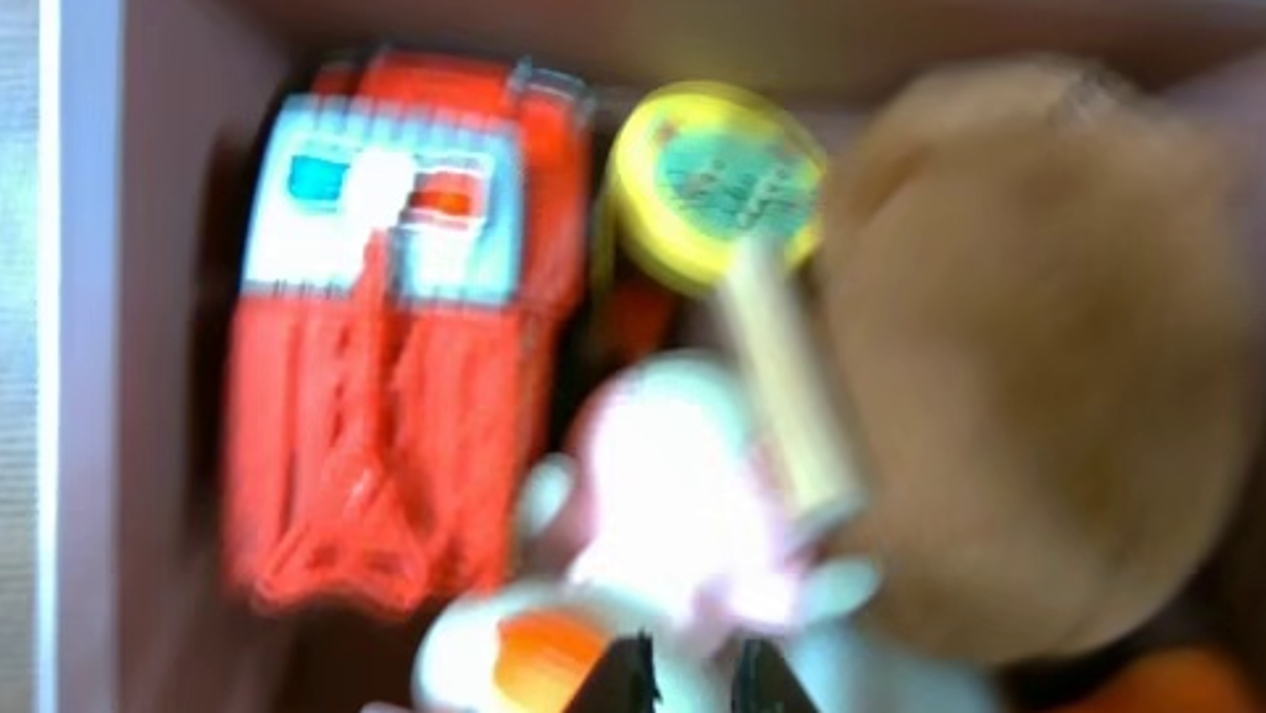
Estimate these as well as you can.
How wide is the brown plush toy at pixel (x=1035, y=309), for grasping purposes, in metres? 0.07 m
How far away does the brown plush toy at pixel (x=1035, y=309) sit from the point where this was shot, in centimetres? 13 cm
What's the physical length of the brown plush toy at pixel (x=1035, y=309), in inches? 4 in
